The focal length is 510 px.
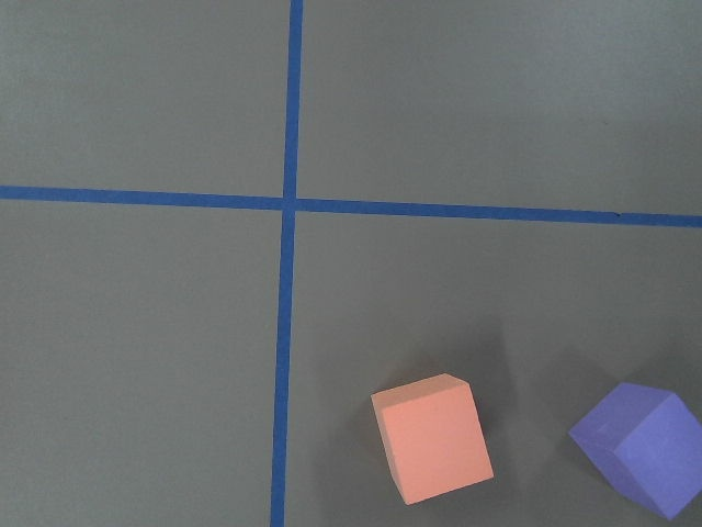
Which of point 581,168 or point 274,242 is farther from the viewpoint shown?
point 581,168

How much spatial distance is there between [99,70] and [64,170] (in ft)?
0.27

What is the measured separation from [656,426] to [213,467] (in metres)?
0.31

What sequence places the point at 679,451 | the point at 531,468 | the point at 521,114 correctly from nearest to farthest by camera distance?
the point at 679,451 → the point at 531,468 → the point at 521,114

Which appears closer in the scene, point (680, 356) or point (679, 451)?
point (679, 451)

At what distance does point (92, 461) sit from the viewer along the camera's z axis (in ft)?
1.19

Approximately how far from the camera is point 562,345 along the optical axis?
1.314 ft

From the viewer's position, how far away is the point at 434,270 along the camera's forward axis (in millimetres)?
397

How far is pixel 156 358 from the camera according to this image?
37.4cm

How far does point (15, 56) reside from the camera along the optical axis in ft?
1.26

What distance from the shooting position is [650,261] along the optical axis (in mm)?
413

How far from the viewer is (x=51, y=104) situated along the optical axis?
0.38 m

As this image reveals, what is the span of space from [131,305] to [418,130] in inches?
10.16

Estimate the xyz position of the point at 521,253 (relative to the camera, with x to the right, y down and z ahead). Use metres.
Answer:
(0.135, -0.010, 0.404)

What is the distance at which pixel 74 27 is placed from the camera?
0.39 metres

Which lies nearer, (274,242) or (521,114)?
(274,242)

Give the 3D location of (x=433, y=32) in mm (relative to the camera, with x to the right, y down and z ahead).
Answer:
(67, -190, 415)

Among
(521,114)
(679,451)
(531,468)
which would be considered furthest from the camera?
(521,114)

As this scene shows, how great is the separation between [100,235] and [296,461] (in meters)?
0.22

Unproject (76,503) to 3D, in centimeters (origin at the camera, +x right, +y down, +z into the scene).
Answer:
(-19.5, 16.9, 36.0)

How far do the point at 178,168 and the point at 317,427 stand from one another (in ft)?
0.73

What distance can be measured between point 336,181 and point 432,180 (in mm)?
77

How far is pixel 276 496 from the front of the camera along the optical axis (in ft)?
1.22
